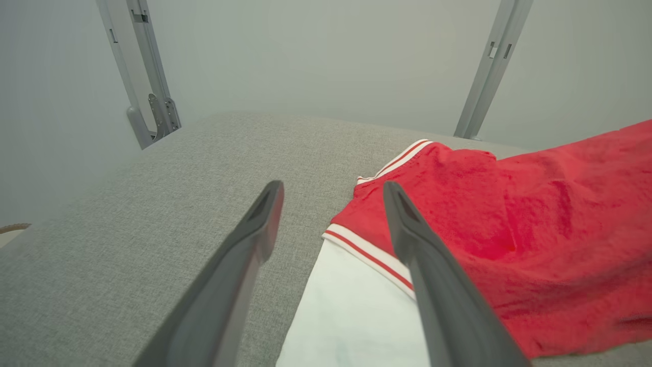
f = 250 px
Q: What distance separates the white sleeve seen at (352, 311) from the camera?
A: 17.9 centimeters.
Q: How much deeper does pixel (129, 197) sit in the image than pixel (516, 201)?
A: 3.6 centimeters.
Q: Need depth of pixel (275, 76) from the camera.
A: 76.1 centimeters.
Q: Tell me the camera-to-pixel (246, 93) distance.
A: 81.0 centimeters.
